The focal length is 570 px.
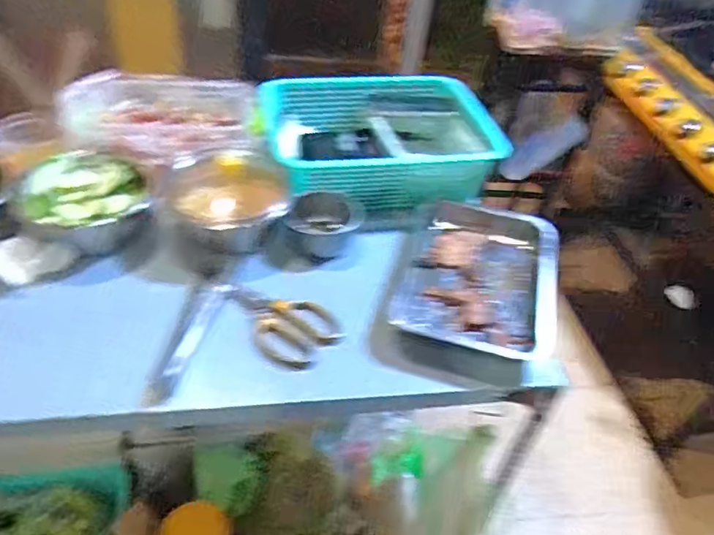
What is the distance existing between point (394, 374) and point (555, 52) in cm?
130.4

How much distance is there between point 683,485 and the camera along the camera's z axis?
1628 mm

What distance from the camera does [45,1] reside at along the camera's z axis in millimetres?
1835

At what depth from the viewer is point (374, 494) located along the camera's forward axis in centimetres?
125.4

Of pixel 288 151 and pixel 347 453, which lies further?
pixel 347 453

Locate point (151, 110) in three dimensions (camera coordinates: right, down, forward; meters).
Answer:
(-0.358, -0.273, 0.992)

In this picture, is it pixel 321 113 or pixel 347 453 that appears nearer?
pixel 321 113

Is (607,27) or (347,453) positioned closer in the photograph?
(347,453)

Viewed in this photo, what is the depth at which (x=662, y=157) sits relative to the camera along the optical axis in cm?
198.3

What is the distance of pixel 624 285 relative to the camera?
190.8 cm

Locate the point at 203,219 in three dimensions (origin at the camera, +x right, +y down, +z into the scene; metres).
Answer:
(-0.244, -0.076, 0.904)

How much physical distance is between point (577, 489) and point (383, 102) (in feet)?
3.955

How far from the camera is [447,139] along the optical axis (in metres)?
1.125

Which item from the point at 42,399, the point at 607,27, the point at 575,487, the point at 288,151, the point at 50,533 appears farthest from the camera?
the point at 607,27

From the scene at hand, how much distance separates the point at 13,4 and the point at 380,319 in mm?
1770

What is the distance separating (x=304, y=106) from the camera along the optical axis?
1071 millimetres

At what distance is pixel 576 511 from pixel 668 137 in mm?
1048

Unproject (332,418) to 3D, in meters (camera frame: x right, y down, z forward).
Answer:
(-0.056, 0.347, 1.313)

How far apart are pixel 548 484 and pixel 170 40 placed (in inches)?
76.59

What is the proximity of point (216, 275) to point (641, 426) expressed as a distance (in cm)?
147.3

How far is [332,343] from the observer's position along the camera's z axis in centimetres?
76.8

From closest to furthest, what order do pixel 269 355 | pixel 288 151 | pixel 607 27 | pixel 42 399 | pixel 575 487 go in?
pixel 269 355 < pixel 42 399 < pixel 288 151 < pixel 575 487 < pixel 607 27

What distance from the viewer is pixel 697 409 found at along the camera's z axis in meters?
1.643
